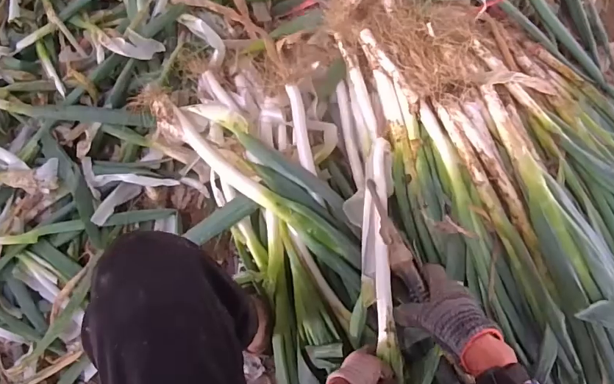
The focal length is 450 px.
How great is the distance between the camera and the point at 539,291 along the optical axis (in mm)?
557

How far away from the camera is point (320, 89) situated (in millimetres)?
756

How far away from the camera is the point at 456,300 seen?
466mm

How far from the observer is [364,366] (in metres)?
0.521

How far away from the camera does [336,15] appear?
0.669m

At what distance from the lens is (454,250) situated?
59.2cm

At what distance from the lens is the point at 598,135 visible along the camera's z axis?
72.1 cm

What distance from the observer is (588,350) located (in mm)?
563

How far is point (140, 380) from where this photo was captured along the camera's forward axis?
0.992 ft
